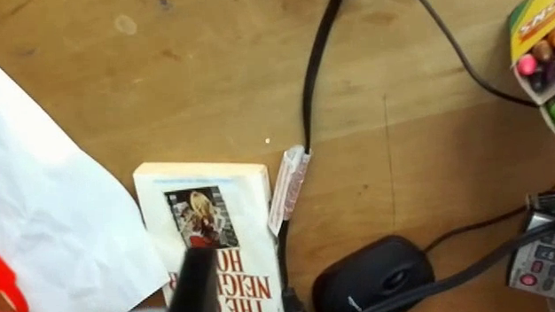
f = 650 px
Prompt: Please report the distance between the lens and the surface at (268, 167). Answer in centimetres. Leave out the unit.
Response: 48.9

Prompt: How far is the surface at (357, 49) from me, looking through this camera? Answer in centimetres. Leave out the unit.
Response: 42.8

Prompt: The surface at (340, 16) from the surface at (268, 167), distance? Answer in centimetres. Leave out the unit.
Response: 12.7

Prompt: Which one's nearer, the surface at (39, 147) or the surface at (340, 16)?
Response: surface at (340, 16)

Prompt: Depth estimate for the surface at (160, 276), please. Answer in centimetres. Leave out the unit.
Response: 53.6

